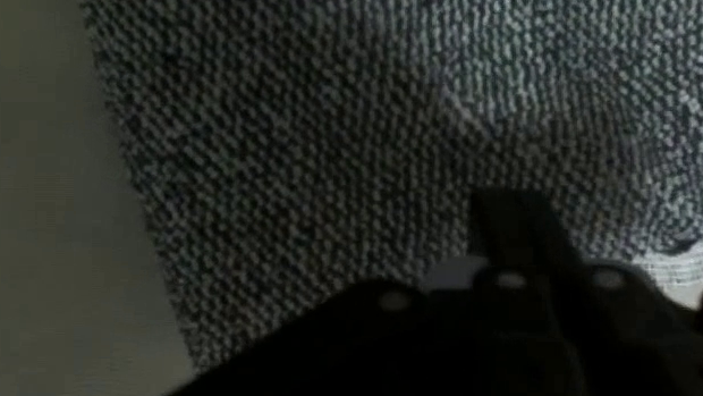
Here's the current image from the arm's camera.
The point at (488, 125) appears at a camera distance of 20.4cm.
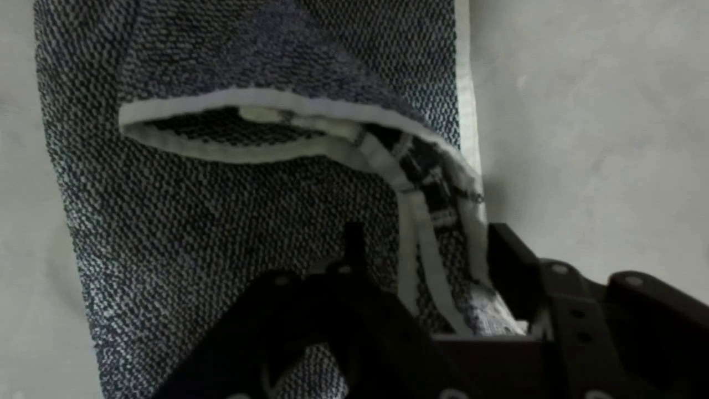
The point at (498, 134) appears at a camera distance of 23.8cm.
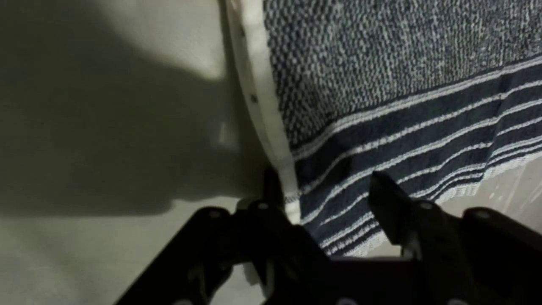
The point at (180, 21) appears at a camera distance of 10.9cm.
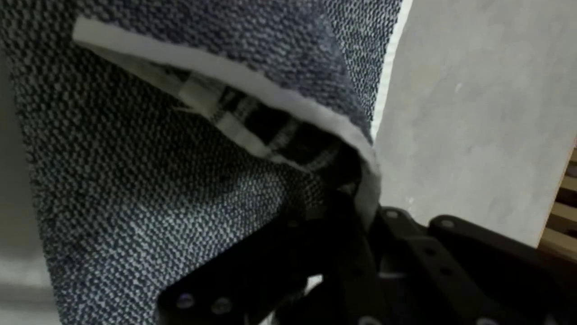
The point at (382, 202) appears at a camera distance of 28.5cm.
